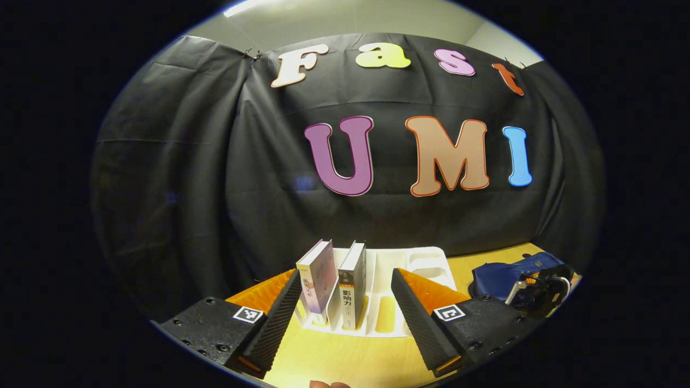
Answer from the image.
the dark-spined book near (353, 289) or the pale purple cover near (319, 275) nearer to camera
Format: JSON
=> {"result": "dark-spined book"}
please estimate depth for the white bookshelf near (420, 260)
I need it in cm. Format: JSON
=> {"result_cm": 39.5}
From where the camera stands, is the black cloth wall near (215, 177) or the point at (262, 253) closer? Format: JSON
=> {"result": "black cloth wall near (215, 177)"}
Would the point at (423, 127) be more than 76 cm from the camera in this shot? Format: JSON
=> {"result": false}
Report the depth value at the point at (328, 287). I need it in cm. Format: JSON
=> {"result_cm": 40.0}
